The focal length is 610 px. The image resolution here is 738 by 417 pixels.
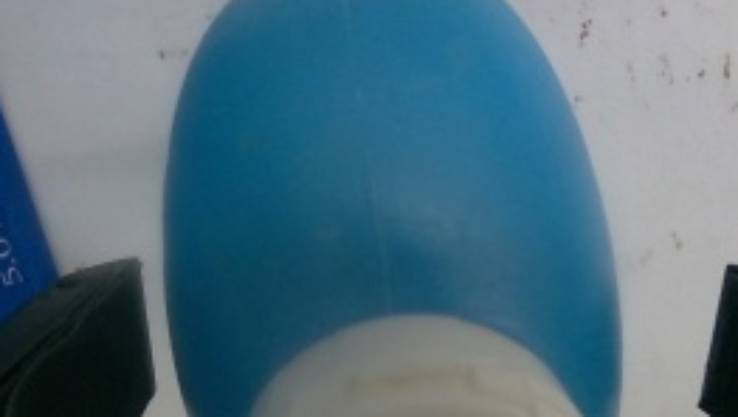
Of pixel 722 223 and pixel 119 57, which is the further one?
pixel 722 223

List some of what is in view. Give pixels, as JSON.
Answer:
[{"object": "blue bottle", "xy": [387, 173]}]

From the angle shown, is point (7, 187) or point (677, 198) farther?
point (677, 198)

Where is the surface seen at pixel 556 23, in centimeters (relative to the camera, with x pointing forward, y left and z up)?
(21.4, -6.4, 6.3)

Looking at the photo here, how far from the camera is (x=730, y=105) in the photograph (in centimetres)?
22.3

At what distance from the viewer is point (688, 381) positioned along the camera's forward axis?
25.4 centimetres

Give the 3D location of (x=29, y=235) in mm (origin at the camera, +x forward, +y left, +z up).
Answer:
(218, 122, -10)

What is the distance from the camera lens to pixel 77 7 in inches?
8.22

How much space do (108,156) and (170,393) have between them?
9.9 cm

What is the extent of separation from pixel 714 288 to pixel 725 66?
0.087 m

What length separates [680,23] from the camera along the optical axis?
0.215m

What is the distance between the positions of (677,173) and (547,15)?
7.7 centimetres

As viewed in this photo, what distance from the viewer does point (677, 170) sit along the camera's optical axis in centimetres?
22.9

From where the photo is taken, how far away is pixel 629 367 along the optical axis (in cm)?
25.2

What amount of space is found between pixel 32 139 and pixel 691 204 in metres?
0.245

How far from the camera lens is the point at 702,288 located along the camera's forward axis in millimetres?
243

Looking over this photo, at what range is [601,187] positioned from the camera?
23.0 centimetres
